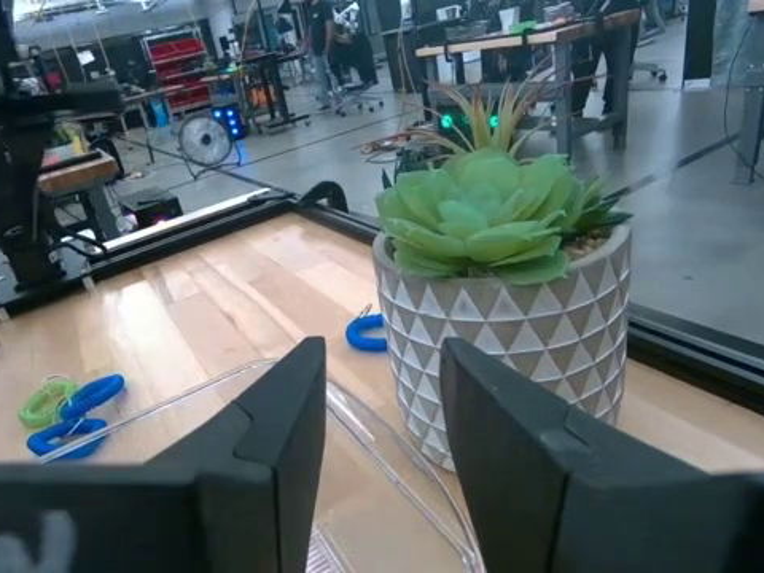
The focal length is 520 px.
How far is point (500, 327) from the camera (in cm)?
23.0
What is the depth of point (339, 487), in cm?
29.9
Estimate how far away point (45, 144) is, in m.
0.35
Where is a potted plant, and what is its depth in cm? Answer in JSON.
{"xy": [502, 245], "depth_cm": 21.0}
